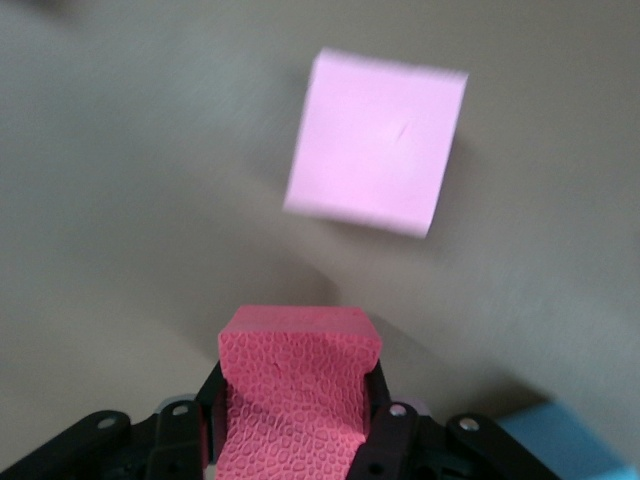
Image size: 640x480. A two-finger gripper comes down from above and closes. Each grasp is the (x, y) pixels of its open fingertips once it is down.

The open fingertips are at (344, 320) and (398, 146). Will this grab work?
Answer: No

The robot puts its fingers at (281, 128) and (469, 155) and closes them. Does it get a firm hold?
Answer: Yes

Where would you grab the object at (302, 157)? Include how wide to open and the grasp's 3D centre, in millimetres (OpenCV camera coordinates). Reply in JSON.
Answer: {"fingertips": [[286, 139], [457, 171]], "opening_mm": 82, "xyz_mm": [22, -42, 183]}

